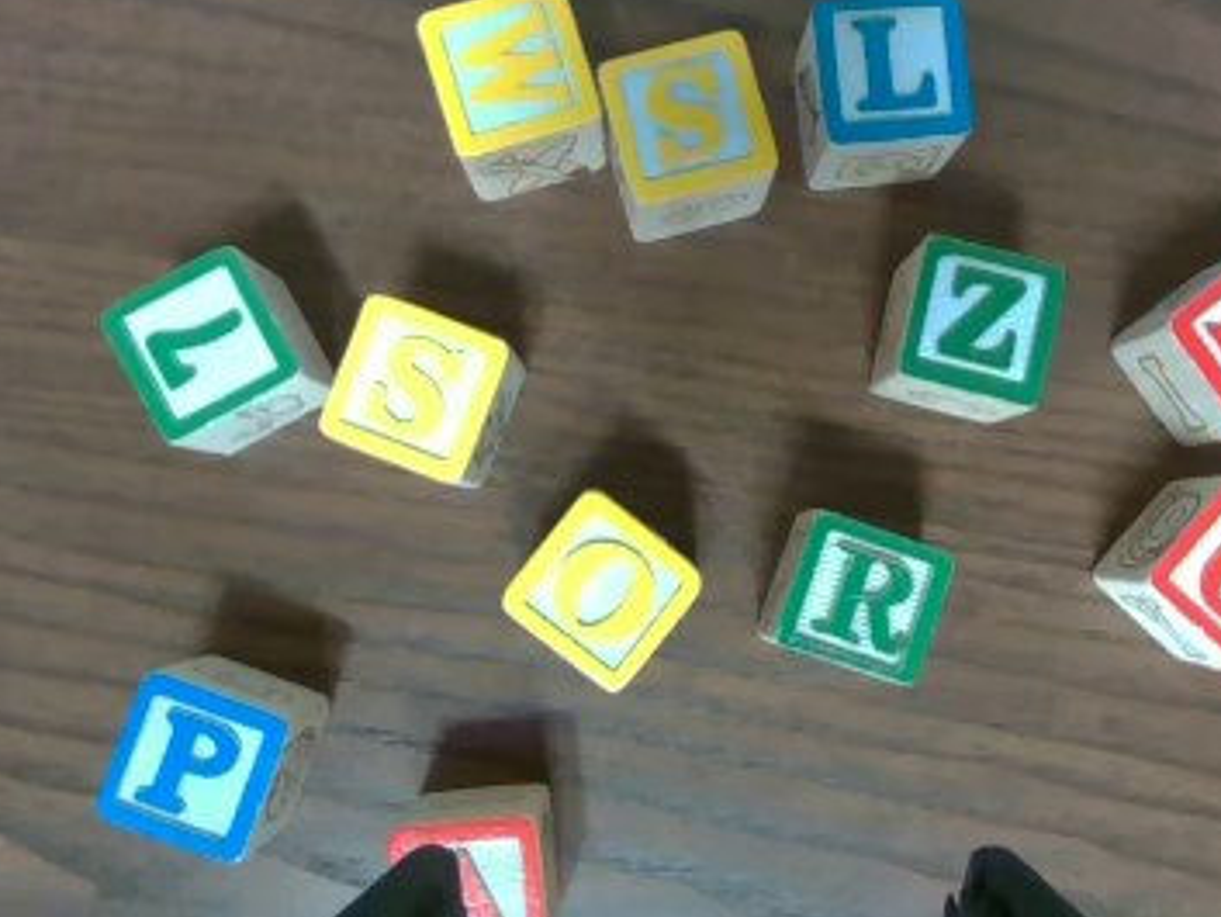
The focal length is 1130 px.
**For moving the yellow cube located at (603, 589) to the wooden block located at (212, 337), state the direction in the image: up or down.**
Up

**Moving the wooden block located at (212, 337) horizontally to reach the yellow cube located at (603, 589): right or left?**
Right

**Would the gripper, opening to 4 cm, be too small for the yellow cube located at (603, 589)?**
No

